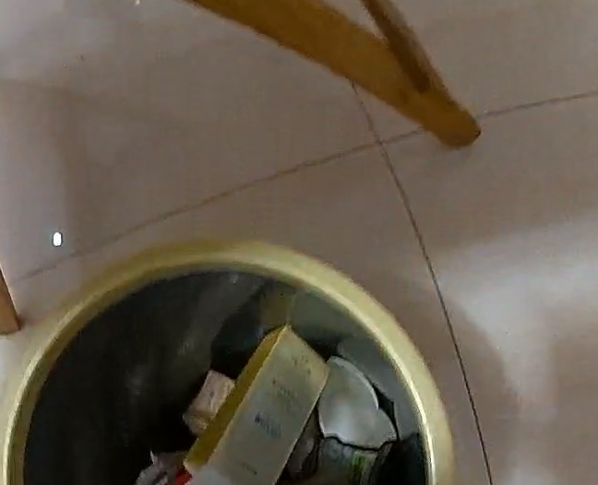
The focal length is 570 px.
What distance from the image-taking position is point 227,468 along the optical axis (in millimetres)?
339

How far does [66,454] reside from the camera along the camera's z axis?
1.052 feet

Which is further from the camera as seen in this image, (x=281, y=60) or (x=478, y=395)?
(x=281, y=60)

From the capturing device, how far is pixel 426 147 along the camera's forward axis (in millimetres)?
547

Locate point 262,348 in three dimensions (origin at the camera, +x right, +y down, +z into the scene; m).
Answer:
(-0.026, 0.075, 0.400)

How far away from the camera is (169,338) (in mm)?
398

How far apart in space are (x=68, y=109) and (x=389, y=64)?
0.431 m

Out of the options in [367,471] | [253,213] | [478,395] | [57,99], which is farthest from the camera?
[57,99]

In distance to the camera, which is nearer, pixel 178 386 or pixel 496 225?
pixel 178 386

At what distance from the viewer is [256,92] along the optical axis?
0.604m

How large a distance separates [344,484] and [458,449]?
5.00 inches

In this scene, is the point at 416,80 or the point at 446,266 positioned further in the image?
the point at 446,266

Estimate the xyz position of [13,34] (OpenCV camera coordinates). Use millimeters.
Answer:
(-386, -335, 725)

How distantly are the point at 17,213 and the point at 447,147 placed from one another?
0.477 metres

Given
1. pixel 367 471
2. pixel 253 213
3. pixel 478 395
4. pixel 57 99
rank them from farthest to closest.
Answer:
pixel 57 99
pixel 253 213
pixel 478 395
pixel 367 471

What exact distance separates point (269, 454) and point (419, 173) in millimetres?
307

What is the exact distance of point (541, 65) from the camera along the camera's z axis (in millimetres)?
557

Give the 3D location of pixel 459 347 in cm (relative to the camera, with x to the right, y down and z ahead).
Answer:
(14.3, 8.5, 48.3)

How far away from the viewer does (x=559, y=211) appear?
506 millimetres

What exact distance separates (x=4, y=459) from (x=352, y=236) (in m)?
0.362

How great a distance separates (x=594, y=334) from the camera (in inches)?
18.34

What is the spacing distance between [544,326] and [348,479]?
0.230 m

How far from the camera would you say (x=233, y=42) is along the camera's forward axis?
2.078 ft
